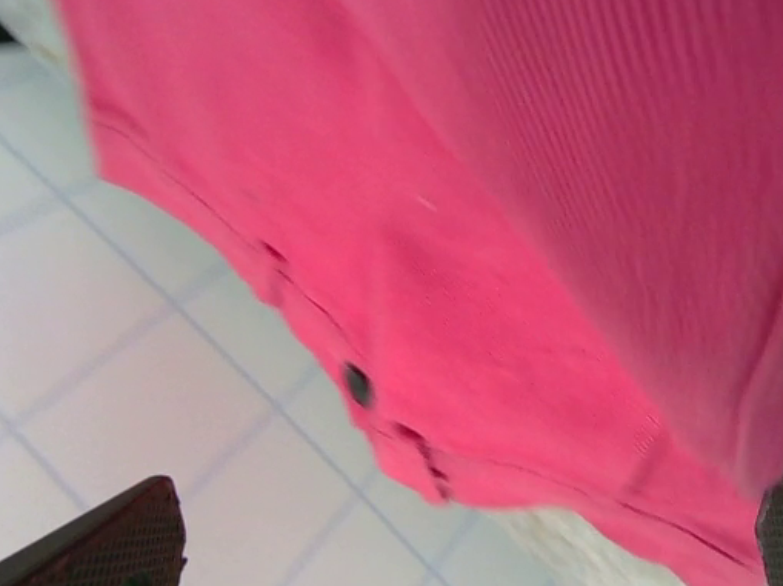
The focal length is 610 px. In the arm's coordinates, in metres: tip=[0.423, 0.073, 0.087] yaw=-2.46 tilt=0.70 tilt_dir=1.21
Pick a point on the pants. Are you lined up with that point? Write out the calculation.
Pants: at (585, 156)
Where the gripper would land if lowered vertically: (651, 262)
Offset right in the picture ≈ -0.014 m
Offset up in the picture ≈ 0.029 m
Picture right, in the arm's axes = (cos(yaw), sin(yaw)) = (cos(-2.46), sin(-2.46)) = (-0.777, -0.630)
Picture up, in the arm's axes = (-sin(yaw), cos(yaw)) = (0.630, -0.777)
Move = offset right × picture right + offset up × picture up = -0.014 × (-0.777, -0.630) + 0.029 × (0.630, -0.777) = (0.029, -0.014) m
Goal = tip + move = (0.423, 0.073) + (0.029, -0.014) = (0.452, 0.059) m
Length of the move = √(0.029² + (-0.014)²) = 0.032 m
Lined up (within 0.02 m)? 0.032 ≥ 0.02, so no
